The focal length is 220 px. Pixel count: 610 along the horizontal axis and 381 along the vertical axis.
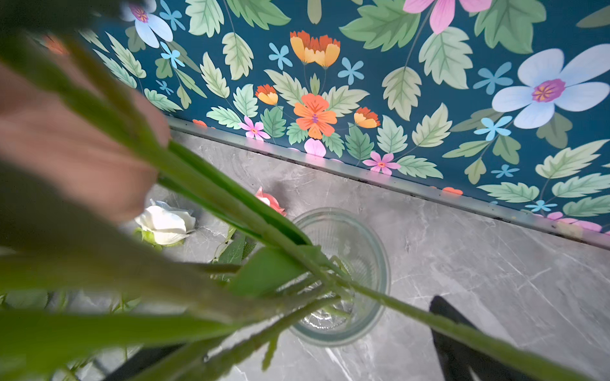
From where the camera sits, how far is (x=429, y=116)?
0.271 meters

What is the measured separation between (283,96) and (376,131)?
14.9 centimetres

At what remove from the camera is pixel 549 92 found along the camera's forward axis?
207 millimetres

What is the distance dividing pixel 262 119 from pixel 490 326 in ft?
1.431

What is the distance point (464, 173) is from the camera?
0.324m

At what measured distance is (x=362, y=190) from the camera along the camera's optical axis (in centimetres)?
36.6

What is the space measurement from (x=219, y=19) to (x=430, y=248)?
408mm

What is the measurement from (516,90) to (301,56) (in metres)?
0.239

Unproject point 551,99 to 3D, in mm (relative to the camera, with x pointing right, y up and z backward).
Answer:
(256, 88, -210)

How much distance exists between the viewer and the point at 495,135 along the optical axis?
26.0 cm

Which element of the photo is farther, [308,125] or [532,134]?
[308,125]

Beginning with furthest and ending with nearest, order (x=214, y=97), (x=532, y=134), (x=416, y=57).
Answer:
(x=214, y=97) > (x=532, y=134) > (x=416, y=57)

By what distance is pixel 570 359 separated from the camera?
0.827 feet

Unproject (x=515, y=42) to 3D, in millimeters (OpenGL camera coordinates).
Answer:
(192, 127, -186)

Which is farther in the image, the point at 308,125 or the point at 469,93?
the point at 308,125

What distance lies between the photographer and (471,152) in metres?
0.291

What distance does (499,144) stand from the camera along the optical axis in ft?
0.882

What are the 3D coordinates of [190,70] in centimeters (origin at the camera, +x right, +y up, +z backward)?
(-18.2, 17.9, -35.0)

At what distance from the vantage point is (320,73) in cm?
27.6

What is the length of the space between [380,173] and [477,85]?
7.43 inches

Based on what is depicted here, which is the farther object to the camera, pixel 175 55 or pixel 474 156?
pixel 175 55

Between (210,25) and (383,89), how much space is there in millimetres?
231

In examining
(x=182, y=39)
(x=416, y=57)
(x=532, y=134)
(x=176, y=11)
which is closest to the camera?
(x=416, y=57)
